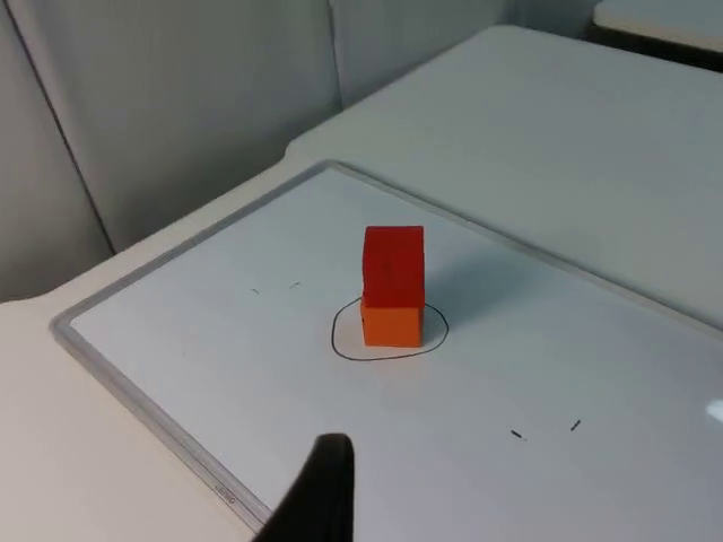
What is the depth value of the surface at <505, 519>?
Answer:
Maybe 484 mm.
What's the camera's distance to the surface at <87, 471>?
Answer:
Close to 550 mm.
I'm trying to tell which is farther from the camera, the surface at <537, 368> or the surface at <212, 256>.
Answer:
The surface at <212, 256> sits farther back.
